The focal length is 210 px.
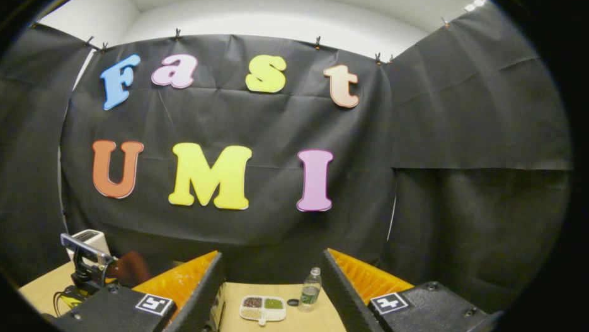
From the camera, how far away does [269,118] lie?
88.4cm

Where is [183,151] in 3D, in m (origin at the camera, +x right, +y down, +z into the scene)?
(-0.468, -0.075, 0.757)

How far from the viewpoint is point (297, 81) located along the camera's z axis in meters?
0.949

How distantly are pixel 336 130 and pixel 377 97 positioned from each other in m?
0.381

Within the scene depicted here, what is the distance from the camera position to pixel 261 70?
89.5 cm

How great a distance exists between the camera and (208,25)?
83.7 cm

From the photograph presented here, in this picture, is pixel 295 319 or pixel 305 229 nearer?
pixel 295 319

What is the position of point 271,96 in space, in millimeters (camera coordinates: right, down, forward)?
(-100, -375, 896)

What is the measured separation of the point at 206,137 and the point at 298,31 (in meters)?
0.939

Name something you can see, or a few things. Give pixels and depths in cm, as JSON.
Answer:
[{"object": "divided white dish", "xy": [263, 308], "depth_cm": 52.7}, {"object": "bottle", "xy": [310, 290], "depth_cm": 52.7}]

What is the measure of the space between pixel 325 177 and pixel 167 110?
2.647 ft

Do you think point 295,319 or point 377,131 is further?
point 377,131

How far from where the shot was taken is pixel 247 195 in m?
0.809

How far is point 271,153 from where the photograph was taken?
2.818 feet

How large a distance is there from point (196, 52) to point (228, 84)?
0.327 m

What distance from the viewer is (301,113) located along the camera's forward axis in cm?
91.2

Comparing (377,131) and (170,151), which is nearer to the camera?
(170,151)

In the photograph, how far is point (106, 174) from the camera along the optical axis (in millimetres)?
607
